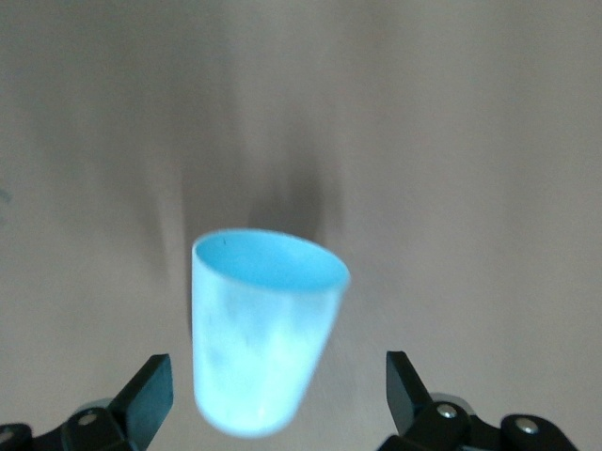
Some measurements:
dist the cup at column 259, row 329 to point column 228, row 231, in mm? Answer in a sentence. The cup at column 259, row 329 and point column 228, row 231 are 58 millimetres apart.
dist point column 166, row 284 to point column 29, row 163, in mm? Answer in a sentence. Point column 166, row 284 and point column 29, row 163 are 98 millimetres apart.
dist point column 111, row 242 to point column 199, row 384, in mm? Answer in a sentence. Point column 111, row 242 and point column 199, row 384 are 94 millimetres apart.
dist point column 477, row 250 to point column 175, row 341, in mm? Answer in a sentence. Point column 477, row 250 and point column 175, row 341 are 197 millimetres apart.
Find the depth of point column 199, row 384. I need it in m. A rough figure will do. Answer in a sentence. The distance between the lens and point column 199, row 384 is 0.19 metres.
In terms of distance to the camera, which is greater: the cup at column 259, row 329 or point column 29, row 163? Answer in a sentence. Comparing point column 29, row 163 and the cup at column 259, row 329, the more distant object is point column 29, row 163.
